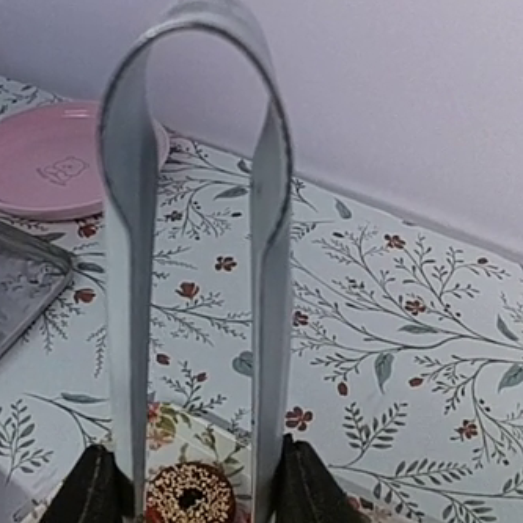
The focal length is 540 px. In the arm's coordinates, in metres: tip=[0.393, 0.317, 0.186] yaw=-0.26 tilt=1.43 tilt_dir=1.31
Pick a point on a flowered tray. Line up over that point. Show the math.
Flowered tray: at (181, 438)
Going straight down, the gripper lands: below the image
Error right in the image ≈ -0.007 m
Error up in the image ≈ 0.108 m
Image right, in the arm's axes = (cos(yaw), sin(yaw)) = (cos(-0.26), sin(-0.26)) = (0.966, -0.257)
Image up, in the arm's axes = (-sin(yaw), cos(yaw)) = (0.257, 0.966)
Move = error right · image right + error up · image up = -0.007 · (0.966, -0.257) + 0.108 · (0.257, 0.966) = (0.021, 0.106) m
Goal = tip + move = (0.393, 0.317) + (0.021, 0.106) = (0.414, 0.423) m
Distance to move = √(0.021² + 0.106²) = 0.108 m
Lined up already (within 0.02 m)? 0.108 ≥ 0.02, so no
